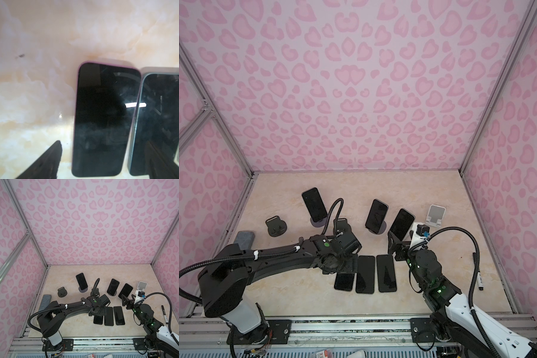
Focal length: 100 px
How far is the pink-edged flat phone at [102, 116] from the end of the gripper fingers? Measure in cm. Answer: 3.2 cm
